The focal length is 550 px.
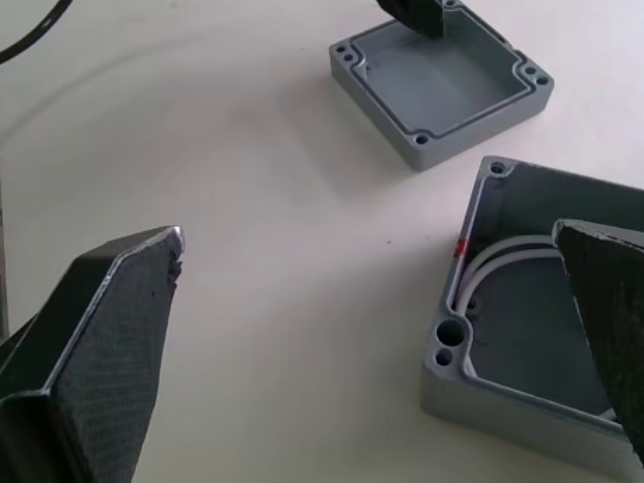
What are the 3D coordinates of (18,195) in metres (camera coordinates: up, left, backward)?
(0.021, 0.137, -0.246)

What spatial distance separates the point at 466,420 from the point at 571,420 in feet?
0.11

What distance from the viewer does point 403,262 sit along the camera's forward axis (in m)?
0.21

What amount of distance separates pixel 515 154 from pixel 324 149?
81 millimetres

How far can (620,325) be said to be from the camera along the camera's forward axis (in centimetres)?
8.3

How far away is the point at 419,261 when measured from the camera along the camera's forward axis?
0.20m

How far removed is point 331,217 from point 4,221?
0.14 metres

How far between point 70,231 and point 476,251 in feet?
0.54

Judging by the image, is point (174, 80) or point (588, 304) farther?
point (174, 80)

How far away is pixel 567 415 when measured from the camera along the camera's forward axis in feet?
0.45

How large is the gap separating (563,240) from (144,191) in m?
0.18

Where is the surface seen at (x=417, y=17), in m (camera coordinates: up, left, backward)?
(0.102, -0.044, -0.243)

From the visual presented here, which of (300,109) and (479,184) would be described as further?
(300,109)

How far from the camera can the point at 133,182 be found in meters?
0.24

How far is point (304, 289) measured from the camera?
0.672 feet

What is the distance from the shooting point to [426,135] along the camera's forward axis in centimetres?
22.3

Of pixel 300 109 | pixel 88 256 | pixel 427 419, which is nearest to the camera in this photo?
pixel 88 256

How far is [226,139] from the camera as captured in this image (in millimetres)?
248

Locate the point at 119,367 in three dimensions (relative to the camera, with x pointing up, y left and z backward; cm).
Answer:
(-1.7, 2.7, -7.5)

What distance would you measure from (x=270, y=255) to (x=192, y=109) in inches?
3.64

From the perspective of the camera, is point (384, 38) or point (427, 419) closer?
point (427, 419)

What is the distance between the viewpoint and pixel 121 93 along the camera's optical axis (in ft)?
0.89

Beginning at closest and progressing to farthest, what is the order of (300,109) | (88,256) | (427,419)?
(88,256) < (427,419) < (300,109)
